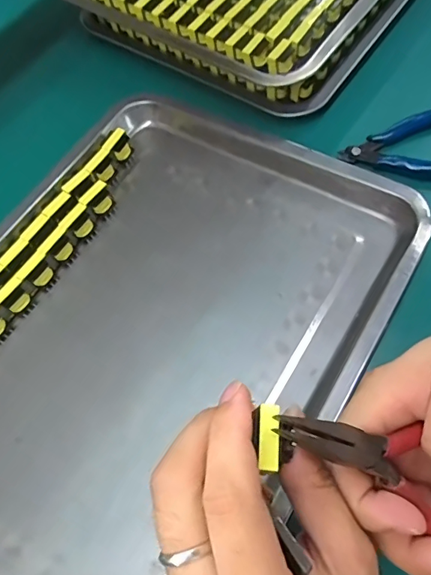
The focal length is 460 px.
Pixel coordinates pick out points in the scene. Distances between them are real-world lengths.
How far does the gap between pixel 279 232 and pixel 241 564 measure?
0.842ft

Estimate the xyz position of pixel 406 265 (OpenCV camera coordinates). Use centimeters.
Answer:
(13.2, -1.5, 30.7)

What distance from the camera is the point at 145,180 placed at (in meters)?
0.40

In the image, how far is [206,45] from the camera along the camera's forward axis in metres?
0.41

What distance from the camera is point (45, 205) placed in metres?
0.38

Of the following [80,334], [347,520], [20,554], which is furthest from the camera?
[80,334]

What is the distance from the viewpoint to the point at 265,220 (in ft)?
1.21

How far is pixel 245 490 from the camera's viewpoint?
0.15 m

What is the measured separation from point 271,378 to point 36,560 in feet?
0.58

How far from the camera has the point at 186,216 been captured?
378mm

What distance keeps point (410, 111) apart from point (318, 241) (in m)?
0.59

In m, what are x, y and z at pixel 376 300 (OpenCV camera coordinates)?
(0.111, 0.009, 0.309)

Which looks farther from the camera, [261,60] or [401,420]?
[261,60]

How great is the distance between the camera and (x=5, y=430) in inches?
12.69

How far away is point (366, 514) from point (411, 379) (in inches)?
2.32

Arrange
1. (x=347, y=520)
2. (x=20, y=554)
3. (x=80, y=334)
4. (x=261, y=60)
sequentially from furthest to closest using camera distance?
(x=261, y=60), (x=80, y=334), (x=20, y=554), (x=347, y=520)

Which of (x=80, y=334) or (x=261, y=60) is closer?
(x=80, y=334)

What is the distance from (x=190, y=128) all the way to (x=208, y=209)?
8.5cm

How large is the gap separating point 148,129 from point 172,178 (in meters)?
0.06

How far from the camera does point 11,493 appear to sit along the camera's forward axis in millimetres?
303

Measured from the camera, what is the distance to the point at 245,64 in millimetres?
393

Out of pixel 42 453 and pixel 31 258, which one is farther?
pixel 31 258

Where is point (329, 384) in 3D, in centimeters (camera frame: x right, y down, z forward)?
(7.5, 6.3, 29.5)
